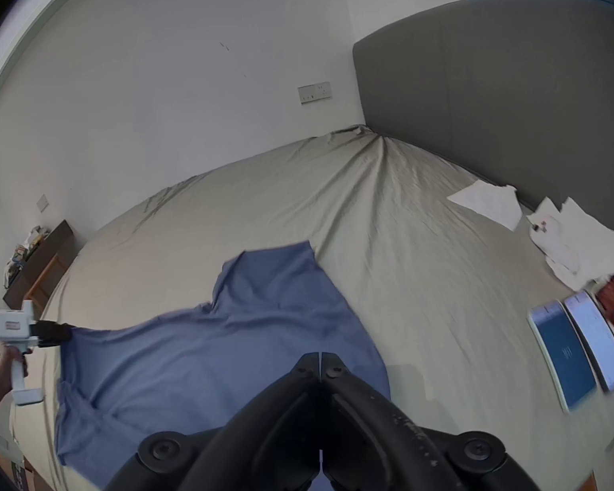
Report the point-to-point distance between point <487, 394> and point <186, 221>. (in millimeters) Roughly is fine.
853 mm
Is point <514, 220> nearer the camera than point <366, 134> is?
Yes
From the camera, how far is point <487, 394> in millimeters? Roughly is fine.
153 mm
What distance is point <381, 349> from the camera at in millimeters? Roughly is fine.
239 mm
Order point <349, 69> and point <186, 221> by distance to the camera: which is closest?
Point <186, 221>
Give me the direct distance from point <381, 349> to point <290, 88>. (in millimeters) Roughly is fine.
1259 mm
Find the depth of point <290, 88>. (in millimeters) Roughly is fine.
1024 mm
Checking: how far is point <366, 134> from point <349, 69> in millimeters? Roughly is fine.
426 mm
